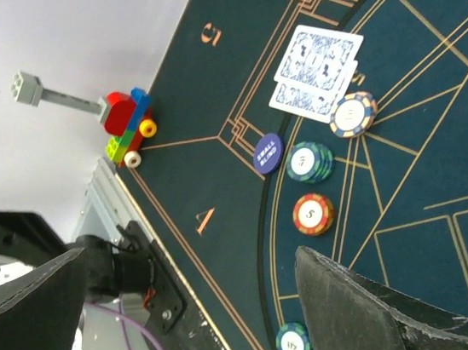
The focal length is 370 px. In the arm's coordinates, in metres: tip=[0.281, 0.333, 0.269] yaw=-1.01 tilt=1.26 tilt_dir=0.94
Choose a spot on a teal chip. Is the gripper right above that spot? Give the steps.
Teal chip: pixel (292, 340)
Spot straight below the gripper: (417, 293)
Gap right in the picture ~ -0.122 m
Gap up in the picture ~ -0.042 m
Picture right, in the arm's axes = (cos(yaw), sin(yaw)) = (cos(-1.01), sin(-1.01)) = (0.532, -0.847)
Picture up, in the arm's axes = (-sin(yaw), cos(yaw)) = (0.847, 0.532)
Move = gap right * picture right + gap up * picture up = -0.122 * (0.532, -0.847) + (-0.042) * (0.847, 0.532) = (-0.100, 0.081) m
Goal = tip + move = (0.281, 0.333) + (-0.100, 0.081) = (0.181, 0.414) m
Distance to move = sqrt((-0.100)**2 + 0.081**2) = 0.129 m
Lined up (within 0.02 m)? 0.129 >= 0.02, so no
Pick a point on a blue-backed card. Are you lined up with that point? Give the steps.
Blue-backed card: pixel (322, 48)
Spot straight below the gripper: (417, 293)
Gap right in the picture ~ -0.046 m
Gap up in the picture ~ 0.254 m
Picture right, in the arm's axes = (cos(yaw), sin(yaw)) = (cos(-1.01), sin(-1.01)) = (0.532, -0.847)
Picture up, in the arm's axes = (-sin(yaw), cos(yaw)) = (0.847, 0.532)
Move = gap right * picture right + gap up * picture up = -0.046 * (0.532, -0.847) + 0.254 * (0.847, 0.532) = (0.191, 0.174) m
Goal = tip + move = (0.281, 0.333) + (0.191, 0.174) = (0.472, 0.507) m
Distance to move = sqrt(0.191**2 + 0.174**2) = 0.258 m
Lined up (within 0.02 m)? 0.258 >= 0.02, so no
